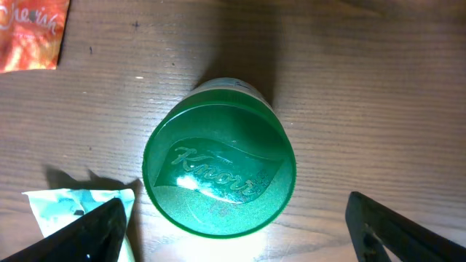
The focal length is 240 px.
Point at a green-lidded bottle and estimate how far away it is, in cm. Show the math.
Location: (219, 164)
Edges: (172, 109), (269, 222)
Span in the image = sqrt((269 - 172)^2 + (222 - 109)^2) = 149 px
Real span: about 6.4 cm
Depth = focal length * real span / span in the image = 240 * 6.4 / 149 = 10.3 cm
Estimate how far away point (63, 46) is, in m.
0.166
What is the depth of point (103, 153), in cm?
19.1
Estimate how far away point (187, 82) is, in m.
0.172
